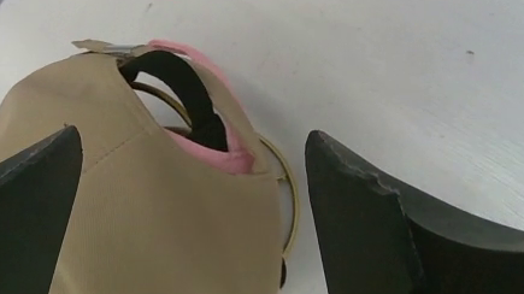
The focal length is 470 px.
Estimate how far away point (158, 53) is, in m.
0.250
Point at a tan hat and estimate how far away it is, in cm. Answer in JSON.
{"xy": [168, 276], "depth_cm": 21.7}
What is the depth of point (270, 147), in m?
0.421
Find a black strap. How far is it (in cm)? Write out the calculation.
Location: (162, 65)
Edges: (140, 55), (225, 136)
Span in pixels = sqrt((225 - 140)^2 + (136 - 55)^2) = 117 px
Real span ≈ 6.2 cm
Distance = focal length * real span / span in pixels = 470 * 6.2 / 117 = 24.9 cm
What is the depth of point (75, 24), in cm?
56.5
